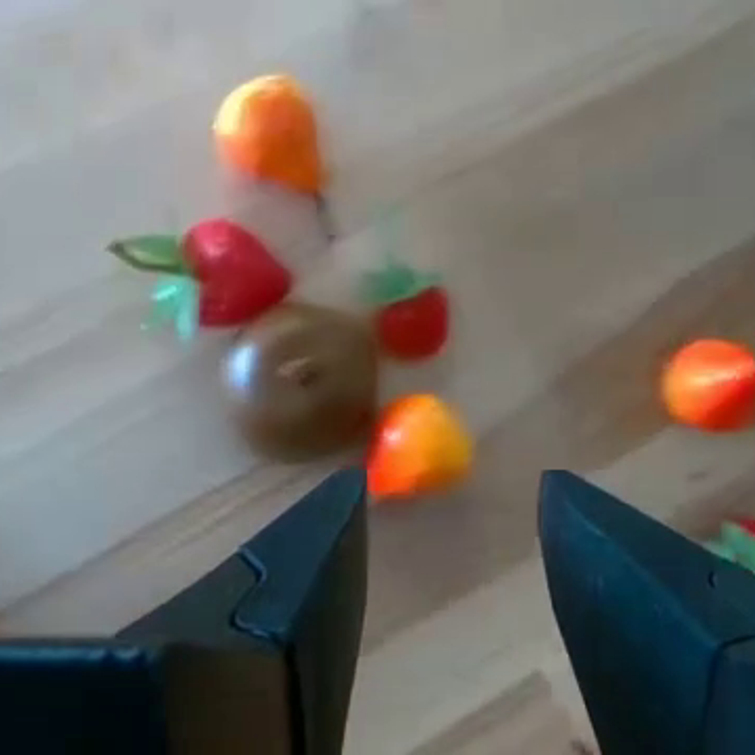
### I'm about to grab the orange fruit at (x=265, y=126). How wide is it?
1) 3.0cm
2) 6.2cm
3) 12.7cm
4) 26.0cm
1

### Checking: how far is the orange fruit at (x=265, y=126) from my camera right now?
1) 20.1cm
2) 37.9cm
1

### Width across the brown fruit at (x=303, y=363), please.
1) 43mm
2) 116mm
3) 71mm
1

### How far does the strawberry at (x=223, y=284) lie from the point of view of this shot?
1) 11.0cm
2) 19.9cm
2

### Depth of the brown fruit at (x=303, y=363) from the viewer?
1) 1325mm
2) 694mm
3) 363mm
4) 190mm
4

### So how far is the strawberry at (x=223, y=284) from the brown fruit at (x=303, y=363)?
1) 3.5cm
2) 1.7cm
1

